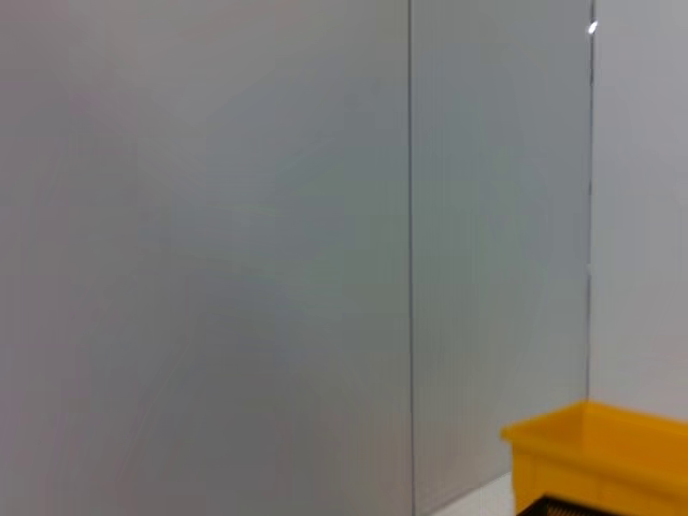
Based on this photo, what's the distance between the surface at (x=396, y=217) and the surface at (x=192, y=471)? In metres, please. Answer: around 0.303 m
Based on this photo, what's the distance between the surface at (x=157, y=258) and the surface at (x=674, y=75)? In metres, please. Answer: around 0.734 m
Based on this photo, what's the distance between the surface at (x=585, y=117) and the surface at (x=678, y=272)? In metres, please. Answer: around 0.245 m
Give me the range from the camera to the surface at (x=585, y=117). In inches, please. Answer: around 36.4 in
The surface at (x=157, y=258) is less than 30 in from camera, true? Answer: yep
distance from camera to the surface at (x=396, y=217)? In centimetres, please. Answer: around 65.1 cm
